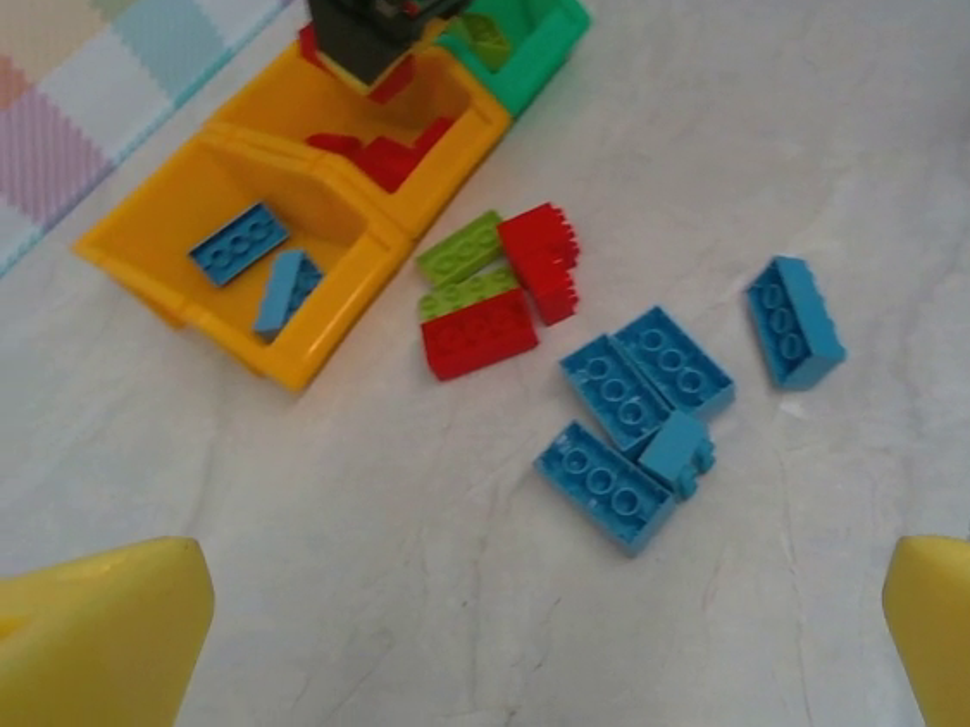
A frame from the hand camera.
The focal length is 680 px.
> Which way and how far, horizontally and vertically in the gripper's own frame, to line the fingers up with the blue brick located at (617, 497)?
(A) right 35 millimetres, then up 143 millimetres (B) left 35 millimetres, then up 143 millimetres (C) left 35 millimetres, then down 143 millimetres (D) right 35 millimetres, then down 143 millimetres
(D) right 35 millimetres, then down 143 millimetres
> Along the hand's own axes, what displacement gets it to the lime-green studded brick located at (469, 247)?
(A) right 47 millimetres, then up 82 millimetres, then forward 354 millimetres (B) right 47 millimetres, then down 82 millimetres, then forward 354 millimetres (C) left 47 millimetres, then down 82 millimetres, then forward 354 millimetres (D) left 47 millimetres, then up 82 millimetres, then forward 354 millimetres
(C) left 47 millimetres, then down 82 millimetres, then forward 354 millimetres
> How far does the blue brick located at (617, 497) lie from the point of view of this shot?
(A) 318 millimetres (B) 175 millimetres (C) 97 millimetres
(A) 318 millimetres
